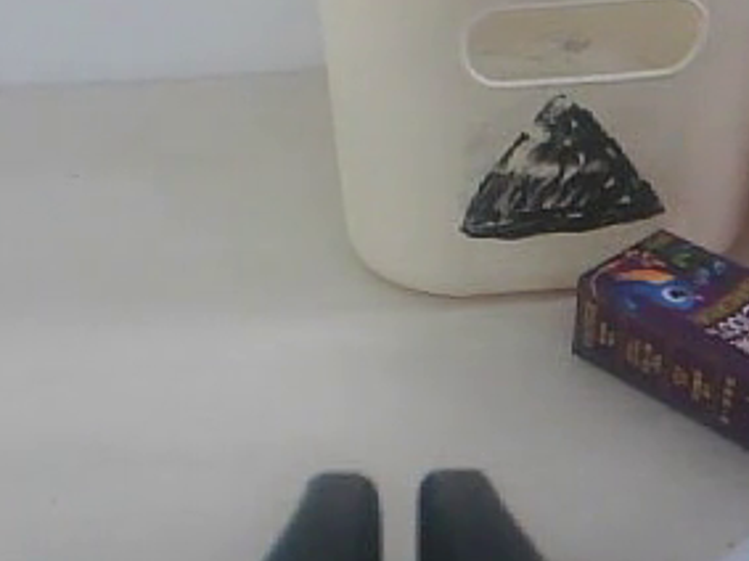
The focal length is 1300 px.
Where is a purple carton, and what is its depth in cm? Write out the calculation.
Position in the image: (715, 345)
Opposite edges: (675, 409), (745, 269)
Size in the image = √((745 − 675)² + (409 − 269)²) = 157 px
Actual size ≈ 5.3 cm
Depth = focal length × actual size / size in the image = 1300 × 5.3 / 157 = 43.9 cm
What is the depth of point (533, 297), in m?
0.49
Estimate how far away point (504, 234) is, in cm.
46.5
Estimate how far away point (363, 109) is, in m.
0.45
